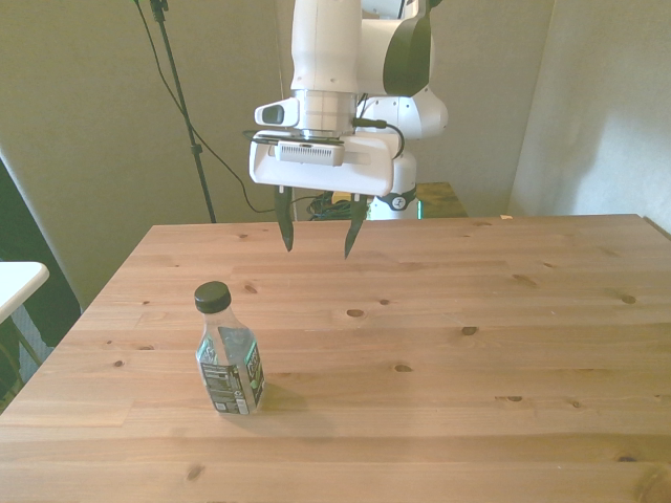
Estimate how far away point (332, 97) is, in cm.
48.9
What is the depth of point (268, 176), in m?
0.562
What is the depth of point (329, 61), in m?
0.477
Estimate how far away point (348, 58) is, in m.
0.484
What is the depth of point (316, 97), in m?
0.489
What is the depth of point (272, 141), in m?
0.545
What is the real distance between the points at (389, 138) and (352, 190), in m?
0.080
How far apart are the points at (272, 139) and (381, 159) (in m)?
0.147
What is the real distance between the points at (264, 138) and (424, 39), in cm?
24.0
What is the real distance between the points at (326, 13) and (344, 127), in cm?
12.5
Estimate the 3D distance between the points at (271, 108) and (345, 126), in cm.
9.7
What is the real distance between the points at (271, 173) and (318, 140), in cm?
8.5
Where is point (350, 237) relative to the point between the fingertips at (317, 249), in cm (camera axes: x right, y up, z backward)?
4.8, 1.7, 3.0
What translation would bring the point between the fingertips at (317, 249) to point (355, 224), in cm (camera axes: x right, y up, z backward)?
5.5, 3.4, 3.7
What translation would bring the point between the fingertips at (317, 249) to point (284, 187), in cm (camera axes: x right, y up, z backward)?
-4.4, 8.7, 3.2
